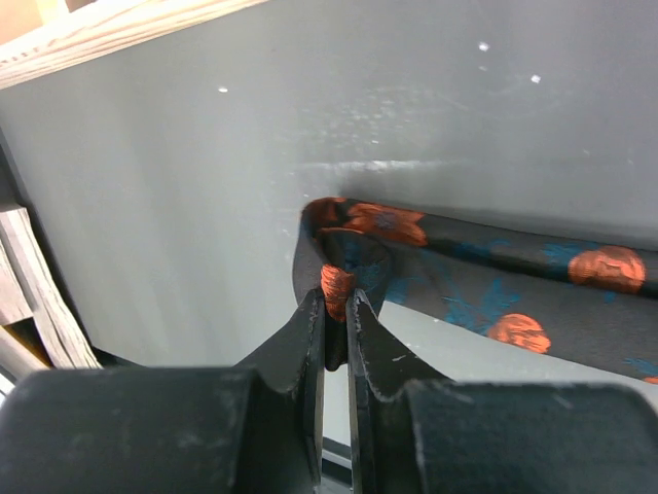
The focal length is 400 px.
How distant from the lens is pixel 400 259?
17.5 cm

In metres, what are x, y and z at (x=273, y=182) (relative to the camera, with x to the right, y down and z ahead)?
(-0.032, -0.034, 0.213)

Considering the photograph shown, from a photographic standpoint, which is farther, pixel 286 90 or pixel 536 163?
pixel 286 90

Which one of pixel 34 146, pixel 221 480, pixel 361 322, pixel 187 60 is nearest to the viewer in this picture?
pixel 221 480

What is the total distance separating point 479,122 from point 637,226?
65 millimetres

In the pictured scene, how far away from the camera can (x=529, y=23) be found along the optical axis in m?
0.131

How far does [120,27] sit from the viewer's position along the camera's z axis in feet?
0.603

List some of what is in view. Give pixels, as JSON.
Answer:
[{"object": "tie", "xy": [494, 269]}]

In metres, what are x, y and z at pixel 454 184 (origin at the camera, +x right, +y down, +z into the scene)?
(0.049, -0.026, 0.163)

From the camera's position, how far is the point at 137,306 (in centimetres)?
34.4

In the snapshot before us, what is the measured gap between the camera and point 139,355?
0.378 meters

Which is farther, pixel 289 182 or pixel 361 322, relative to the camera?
pixel 289 182

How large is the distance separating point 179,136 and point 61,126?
135mm

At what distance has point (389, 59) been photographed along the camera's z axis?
0.521 ft

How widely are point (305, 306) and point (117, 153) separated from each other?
22.4 centimetres

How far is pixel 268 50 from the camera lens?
7.30 inches

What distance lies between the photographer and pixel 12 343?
370 millimetres

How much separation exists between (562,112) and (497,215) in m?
0.043
